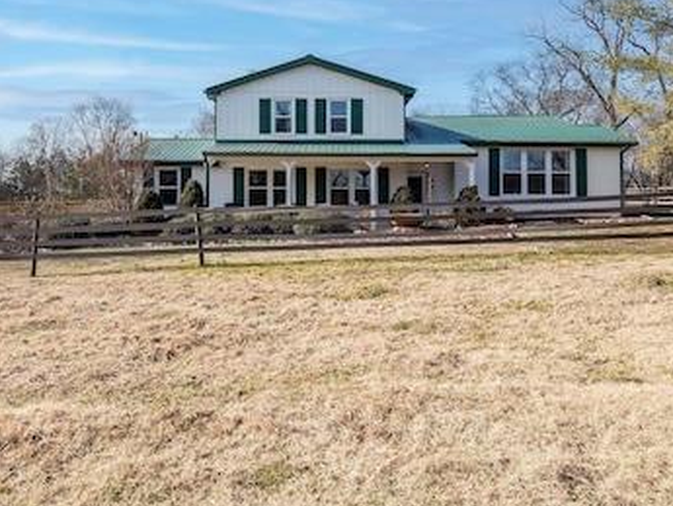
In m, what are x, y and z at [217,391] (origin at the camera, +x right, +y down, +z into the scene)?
(-0.92, 1.06, 4.97)

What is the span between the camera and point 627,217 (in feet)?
69.9

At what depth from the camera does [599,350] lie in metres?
5.88

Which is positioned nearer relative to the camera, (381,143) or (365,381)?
(365,381)

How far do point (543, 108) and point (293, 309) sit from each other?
1614 inches

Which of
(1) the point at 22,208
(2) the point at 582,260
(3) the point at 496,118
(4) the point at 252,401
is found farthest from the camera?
(1) the point at 22,208

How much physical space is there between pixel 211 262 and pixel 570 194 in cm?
1475

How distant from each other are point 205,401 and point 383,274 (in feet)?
19.1

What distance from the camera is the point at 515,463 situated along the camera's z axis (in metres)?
3.70

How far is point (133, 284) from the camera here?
32.8ft

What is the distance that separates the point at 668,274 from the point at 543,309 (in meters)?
2.91

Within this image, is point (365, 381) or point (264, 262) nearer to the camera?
point (365, 381)

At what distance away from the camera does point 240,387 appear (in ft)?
16.6

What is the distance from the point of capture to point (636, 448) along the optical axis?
3844 mm

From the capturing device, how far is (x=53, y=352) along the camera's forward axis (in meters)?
6.09

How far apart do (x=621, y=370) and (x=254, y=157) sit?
15.9m

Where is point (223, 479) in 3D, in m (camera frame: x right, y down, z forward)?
(-0.63, 1.25, 3.61)

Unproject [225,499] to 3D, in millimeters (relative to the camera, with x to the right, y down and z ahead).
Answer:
(-586, 1289, 3429)

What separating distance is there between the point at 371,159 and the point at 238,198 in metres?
4.80

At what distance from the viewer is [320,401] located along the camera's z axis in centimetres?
470

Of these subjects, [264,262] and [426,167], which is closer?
[264,262]

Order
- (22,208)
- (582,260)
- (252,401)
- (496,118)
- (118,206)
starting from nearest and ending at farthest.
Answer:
(252,401)
(582,260)
(118,206)
(496,118)
(22,208)

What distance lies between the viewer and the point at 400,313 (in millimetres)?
7444
